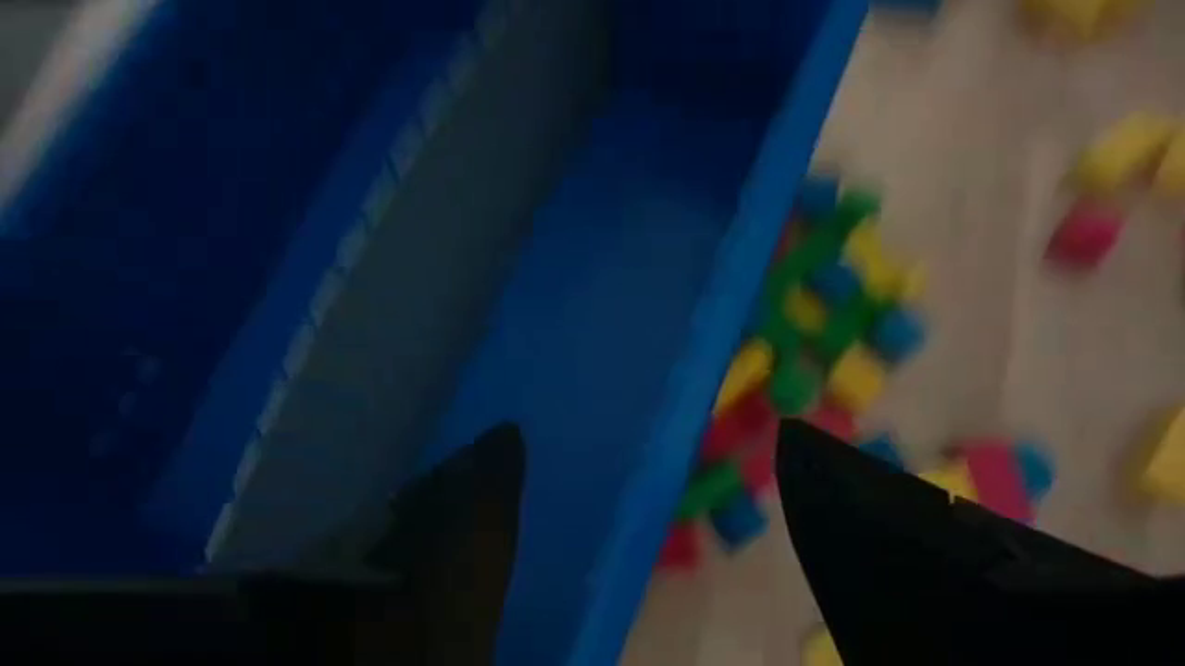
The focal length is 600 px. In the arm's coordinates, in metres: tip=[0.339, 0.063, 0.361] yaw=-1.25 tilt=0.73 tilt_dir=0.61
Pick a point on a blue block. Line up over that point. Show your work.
Blue block: at (737, 518)
Spot straight below the gripper: (736, 528)
Gap right in the image: about 0.001 m
Gap up in the image: about 0.007 m
Image right, in the arm's axes = (cos(yaw), sin(yaw)) = (cos(-1.25), sin(-1.25)) = (0.315, -0.949)
Image up, in the arm's axes = (-sin(yaw), cos(yaw)) = (0.949, 0.315)
Move = gap right * image right + gap up * image up = 0.001 * (0.315, -0.949) + 0.007 * (0.949, 0.315) = (0.007, 0.001) m
Target = tip + move = (0.339, 0.063) + (0.007, 0.001) = (0.346, 0.064) m
Length of the move = sqrt(0.007^2 + 0.001^2) = 0.007 m
Lined up already (within 0.02 m)? 0.007 < 0.02, so yes
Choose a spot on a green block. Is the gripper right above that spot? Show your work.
Green block: at (717, 481)
Spot straight below the gripper: (736, 528)
Gap right in the image: about -0.012 m
Gap up in the image: about 0.034 m
Image right, in the arm's axes = (cos(yaw), sin(yaw)) = (cos(-1.25), sin(-1.25)) = (0.315, -0.949)
Image up, in the arm's axes = (-sin(yaw), cos(yaw)) = (0.949, 0.315)
Move = gap right * image right + gap up * image up = -0.012 * (0.315, -0.949) + 0.034 * (0.949, 0.315) = (0.028, 0.022) m
Target = tip + move = (0.339, 0.063) + (0.028, 0.022) = (0.367, 0.085) m
Length of the move = sqrt(0.028^2 + 0.022^2) = 0.036 m
Lined up (within 0.02 m)? 0.036 >= 0.02, so no
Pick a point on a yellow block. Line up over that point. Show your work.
Yellow block: at (750, 367)
Spot straight below the gripper: (736, 528)
Gap right in the image: about 0.020 m
Gap up in the image: about 0.119 m
Image right, in the arm's axes = (cos(yaw), sin(yaw)) = (cos(-1.25), sin(-1.25)) = (0.315, -0.949)
Image up, in the arm's axes = (-sin(yaw), cos(yaw)) = (0.949, 0.315)
Move = gap right * image right + gap up * image up = 0.020 * (0.315, -0.949) + 0.119 * (0.949, 0.315) = (0.119, 0.019) m
Target = tip + move = (0.339, 0.063) + (0.119, 0.019) = (0.458, 0.082) m
Length of the move = sqrt(0.119^2 + 0.019^2) = 0.121 m
Lined up already (within 0.02 m)? 0.121 >= 0.02, so no
